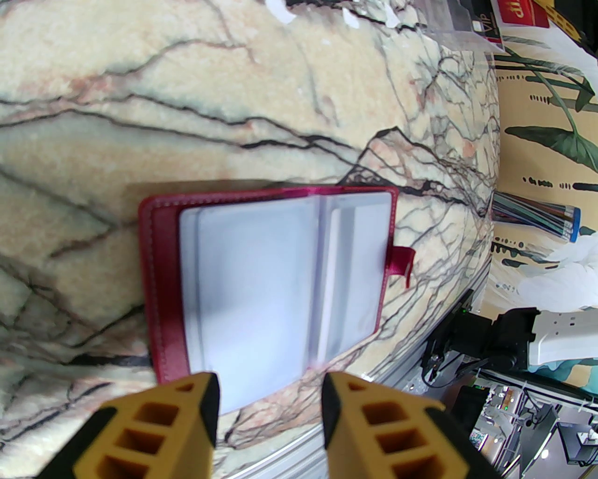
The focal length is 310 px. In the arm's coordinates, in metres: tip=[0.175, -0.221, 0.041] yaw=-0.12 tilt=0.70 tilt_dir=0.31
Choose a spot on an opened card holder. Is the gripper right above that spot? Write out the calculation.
Opened card holder: at (159, 280)
Going straight down, the gripper lands at: (210, 338)
Offset right in the picture ≈ -0.017 m
Offset up in the picture ≈ 0.027 m
Picture right, in the arm's axes = (cos(yaw), sin(yaw)) = (cos(-0.12), sin(-0.12)) = (0.993, -0.120)
Picture up, in the arm's axes = (-sin(yaw), cos(yaw)) = (0.120, 0.993)
Move = offset right × picture right + offset up × picture up = -0.017 × (0.993, -0.120) + 0.027 × (0.120, 0.993) = (-0.014, 0.029) m
Goal = tip + move = (0.175, -0.221) + (-0.014, 0.029) = (0.161, -0.192) m
Distance to move = √((-0.014)² + 0.029²) = 0.032 m
Lined up (within 0.02 m)? 0.032 ≥ 0.02, so no
